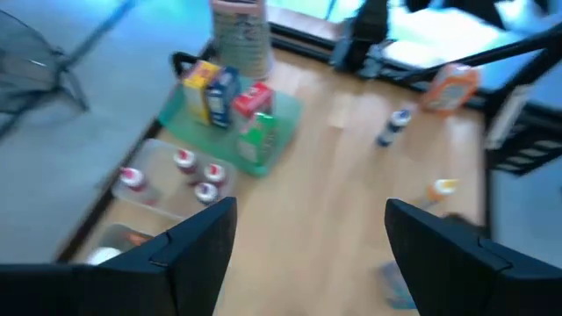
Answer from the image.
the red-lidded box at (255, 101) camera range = 530 mm.
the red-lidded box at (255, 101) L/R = Left.
